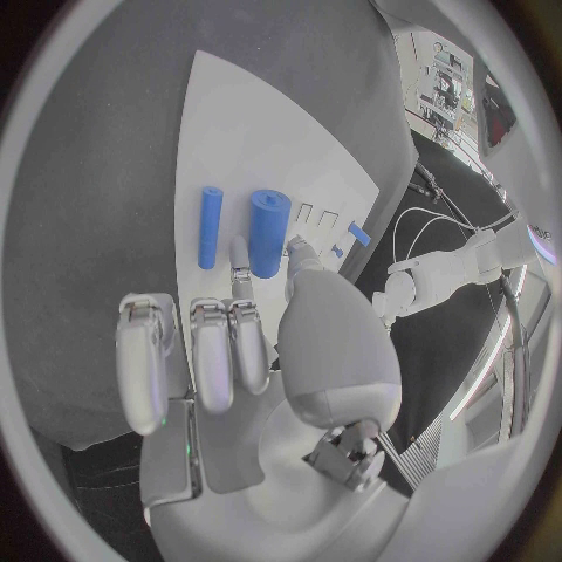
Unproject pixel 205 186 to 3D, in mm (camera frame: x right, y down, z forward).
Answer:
(-50, -54, 98)

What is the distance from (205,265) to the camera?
119 millimetres

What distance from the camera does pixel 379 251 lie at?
29.73 inches

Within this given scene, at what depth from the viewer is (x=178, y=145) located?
0.072m

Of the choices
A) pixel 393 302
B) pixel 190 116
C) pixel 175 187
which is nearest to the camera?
pixel 190 116

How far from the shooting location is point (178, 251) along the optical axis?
0.361 ft

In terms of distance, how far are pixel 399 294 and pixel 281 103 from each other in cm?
39.9

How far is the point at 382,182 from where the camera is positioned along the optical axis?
29.7 centimetres

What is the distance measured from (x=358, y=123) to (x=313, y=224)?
0.436 feet

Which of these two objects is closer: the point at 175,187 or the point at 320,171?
the point at 175,187

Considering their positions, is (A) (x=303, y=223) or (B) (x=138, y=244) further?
(A) (x=303, y=223)

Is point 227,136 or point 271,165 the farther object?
point 271,165

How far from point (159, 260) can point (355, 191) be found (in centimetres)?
28.7

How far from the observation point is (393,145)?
9.57 inches

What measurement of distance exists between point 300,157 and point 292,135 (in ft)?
0.071

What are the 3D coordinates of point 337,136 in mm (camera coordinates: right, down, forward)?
(72, -134, 146)

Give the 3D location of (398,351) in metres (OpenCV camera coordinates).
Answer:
(0.747, 0.349, 0.753)

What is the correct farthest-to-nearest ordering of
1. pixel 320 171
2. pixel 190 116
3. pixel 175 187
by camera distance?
1. pixel 320 171
2. pixel 175 187
3. pixel 190 116

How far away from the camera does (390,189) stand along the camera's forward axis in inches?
14.48

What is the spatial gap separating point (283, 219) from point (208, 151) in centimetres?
6.8

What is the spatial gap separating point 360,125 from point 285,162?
5.36 inches

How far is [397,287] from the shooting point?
325 millimetres

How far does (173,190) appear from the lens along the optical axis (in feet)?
0.290
